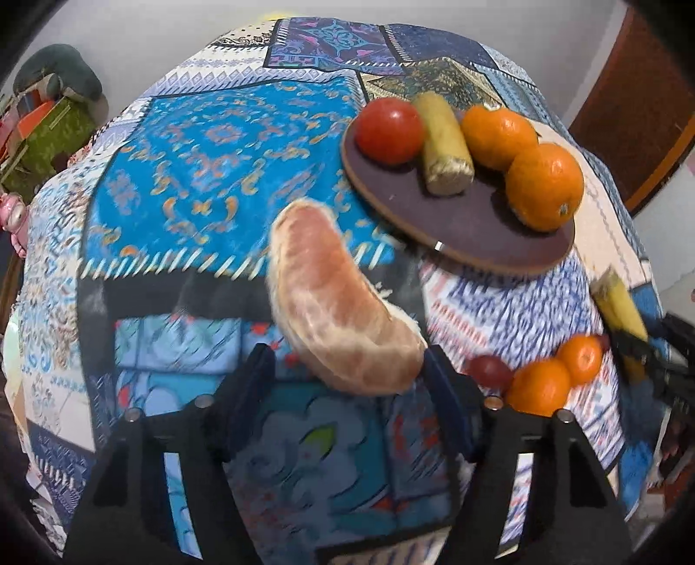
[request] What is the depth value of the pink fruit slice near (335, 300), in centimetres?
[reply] Roughly 10 centimetres.
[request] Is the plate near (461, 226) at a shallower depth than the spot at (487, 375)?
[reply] No.
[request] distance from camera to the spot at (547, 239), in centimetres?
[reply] Around 15 centimetres.
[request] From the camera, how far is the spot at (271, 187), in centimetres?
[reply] The camera is 16 centimetres from the spot at (271, 187).
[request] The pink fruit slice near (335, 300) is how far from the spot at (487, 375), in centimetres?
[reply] About 8 centimetres, straight-line.
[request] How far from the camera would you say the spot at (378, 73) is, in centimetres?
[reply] Around 29 centimetres.
